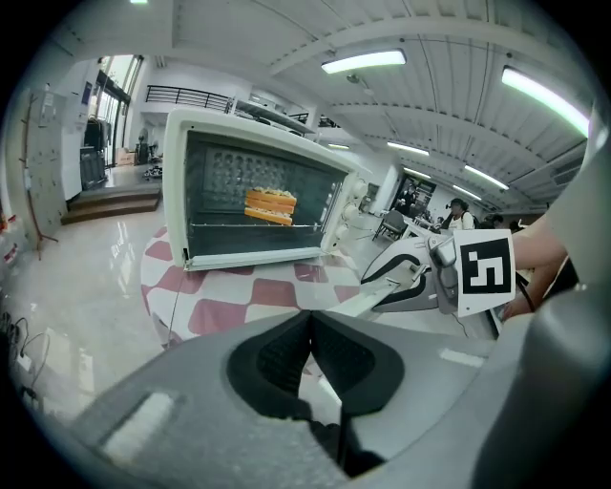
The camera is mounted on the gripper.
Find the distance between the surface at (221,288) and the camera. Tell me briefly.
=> 9.0 inches or so.
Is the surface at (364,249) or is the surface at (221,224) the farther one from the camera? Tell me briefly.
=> The surface at (364,249).
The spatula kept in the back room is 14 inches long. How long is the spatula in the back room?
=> The spatula in the back room is 14 inches long.
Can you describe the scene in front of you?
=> A white toaster oven with layered food inside stands on a table with a checked cloth, and your black gripper tips are in the foreground. To the right, another gripper carries a black and white square marker, with a person's arm behind it. The room is large and bright, with a curved white ceiling, strip lights and people in the background.
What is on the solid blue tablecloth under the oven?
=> The tablecloth isn't solid blue; it has a red and white checked pattern, and the white oven sits on it.
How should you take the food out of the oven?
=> Grip it gently by its sides and draw it straight out, keeping it level so the layers don't slide apart or get crushed.
